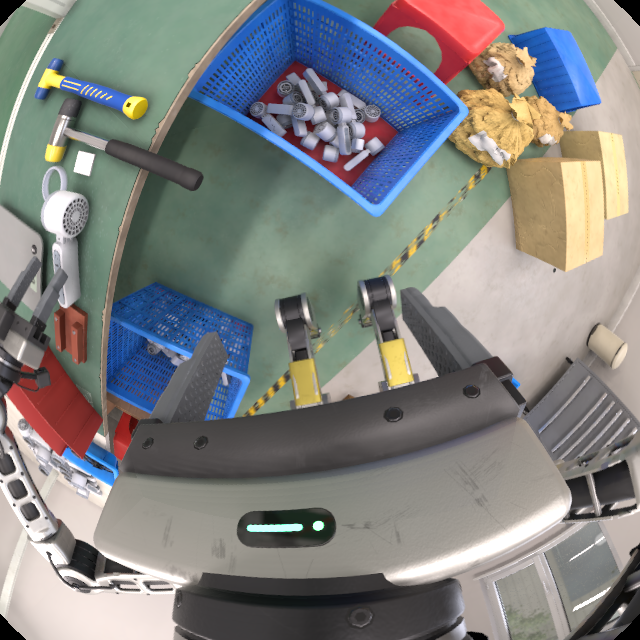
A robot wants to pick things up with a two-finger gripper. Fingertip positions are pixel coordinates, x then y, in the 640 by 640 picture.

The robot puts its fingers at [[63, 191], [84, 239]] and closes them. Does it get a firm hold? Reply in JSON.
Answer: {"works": false, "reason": "slips"}

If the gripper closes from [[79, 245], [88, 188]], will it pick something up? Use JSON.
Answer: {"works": false, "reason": "slips"}

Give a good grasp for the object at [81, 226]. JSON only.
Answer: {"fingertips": [[71, 240], [74, 187]]}

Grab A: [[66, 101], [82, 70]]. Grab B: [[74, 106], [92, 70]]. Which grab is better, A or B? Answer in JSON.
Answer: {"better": "A", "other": "blocked"}

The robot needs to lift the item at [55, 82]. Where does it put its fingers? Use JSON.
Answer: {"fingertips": [[68, 100], [82, 71]]}

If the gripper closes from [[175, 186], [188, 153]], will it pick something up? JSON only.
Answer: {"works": false, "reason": "off_balance"}

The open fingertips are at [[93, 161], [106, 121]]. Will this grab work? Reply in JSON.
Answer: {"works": true}

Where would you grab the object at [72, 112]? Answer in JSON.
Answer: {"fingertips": [[113, 163], [125, 132]]}

